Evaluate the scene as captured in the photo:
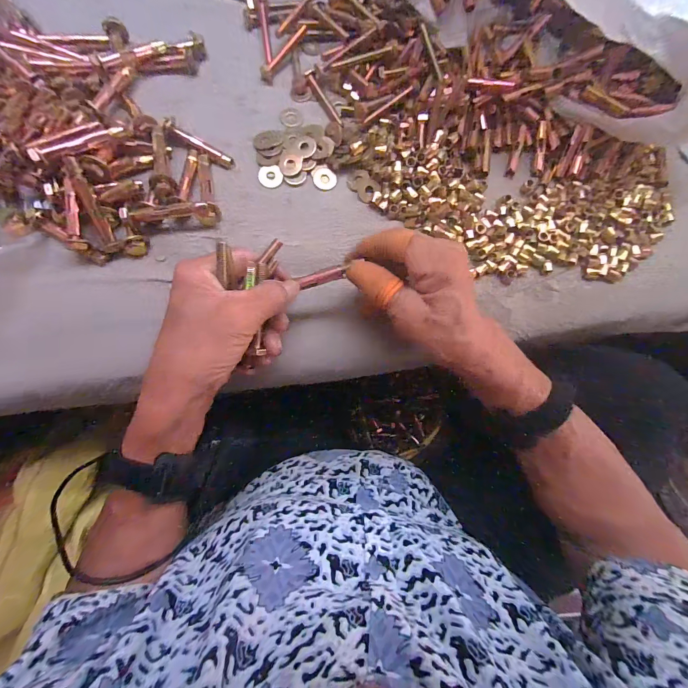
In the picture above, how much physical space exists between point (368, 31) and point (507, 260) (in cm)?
24.9

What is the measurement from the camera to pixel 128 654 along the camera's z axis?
16.6cm

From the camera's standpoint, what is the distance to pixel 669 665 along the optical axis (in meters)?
0.17

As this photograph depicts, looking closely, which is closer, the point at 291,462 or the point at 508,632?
the point at 508,632

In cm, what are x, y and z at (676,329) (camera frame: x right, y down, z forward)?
(31.9, -1.4, 32.2)

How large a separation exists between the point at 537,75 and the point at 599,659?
17.34 inches

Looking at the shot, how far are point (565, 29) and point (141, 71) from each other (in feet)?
1.30

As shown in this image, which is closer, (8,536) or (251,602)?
(251,602)

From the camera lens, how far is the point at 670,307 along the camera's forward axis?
31.1cm

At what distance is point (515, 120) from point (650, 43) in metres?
0.10

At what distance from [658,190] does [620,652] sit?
37.0cm

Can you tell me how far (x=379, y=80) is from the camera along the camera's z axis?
0.32 meters

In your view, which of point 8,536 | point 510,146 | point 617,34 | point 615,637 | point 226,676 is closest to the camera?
point 226,676

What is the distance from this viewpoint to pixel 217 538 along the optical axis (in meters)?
0.25

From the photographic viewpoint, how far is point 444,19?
327mm

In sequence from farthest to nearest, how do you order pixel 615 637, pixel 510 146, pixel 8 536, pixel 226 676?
pixel 8 536, pixel 510 146, pixel 615 637, pixel 226 676

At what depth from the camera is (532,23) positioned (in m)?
0.33

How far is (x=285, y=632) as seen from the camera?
0.581 ft

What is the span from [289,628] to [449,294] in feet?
0.69

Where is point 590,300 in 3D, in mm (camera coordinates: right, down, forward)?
(223, -39, 304)

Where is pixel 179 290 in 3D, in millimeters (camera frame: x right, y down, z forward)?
(-101, -33, 206)

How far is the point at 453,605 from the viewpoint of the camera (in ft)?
0.65

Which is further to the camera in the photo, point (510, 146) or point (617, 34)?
point (510, 146)
